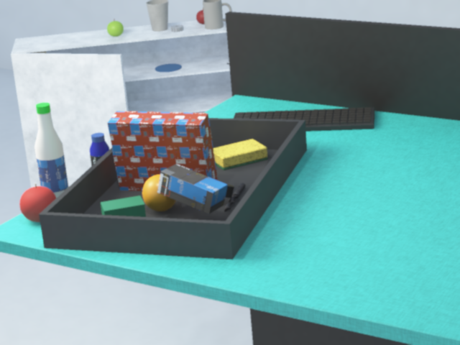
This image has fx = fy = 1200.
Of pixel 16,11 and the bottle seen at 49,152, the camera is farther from pixel 16,11.
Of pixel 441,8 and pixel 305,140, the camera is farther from pixel 441,8.
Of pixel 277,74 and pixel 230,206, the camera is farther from pixel 277,74.
